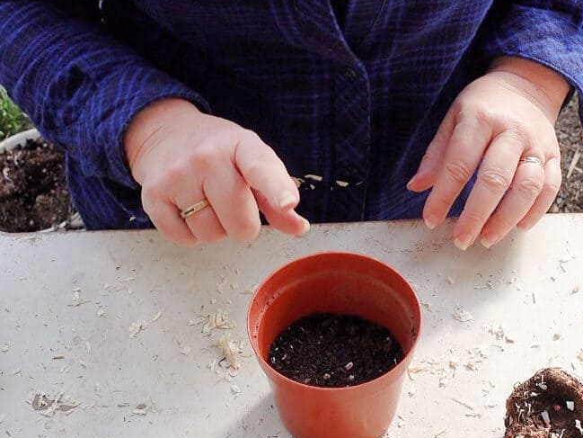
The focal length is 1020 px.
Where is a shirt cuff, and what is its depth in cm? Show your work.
Position in the image: (119, 117)
Edge pixels: (83, 172), (161, 72)
Apparent size = sqrt((161 - 83)^2 + (172 - 72)^2) = 127 px
Real size ≈ 10.4 cm
Distance from the camera = focal length * real size / apparent size = 1020 * 10.4 / 127 = 83.5 cm
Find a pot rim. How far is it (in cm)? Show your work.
Position in the image: (348, 388)
Edge pixels: (249, 339), (421, 316)
Apparent size = sqrt((421 - 249)^2 + (339 - 316)^2) = 174 px
Real size ≈ 11.9 cm
Distance from the camera = focal length * real size / apparent size = 1020 * 11.9 / 174 = 69.8 cm
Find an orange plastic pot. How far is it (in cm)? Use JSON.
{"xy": [337, 298], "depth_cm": 78.0}
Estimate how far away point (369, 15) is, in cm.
85.4
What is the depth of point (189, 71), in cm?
93.6
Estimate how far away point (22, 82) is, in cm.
86.2
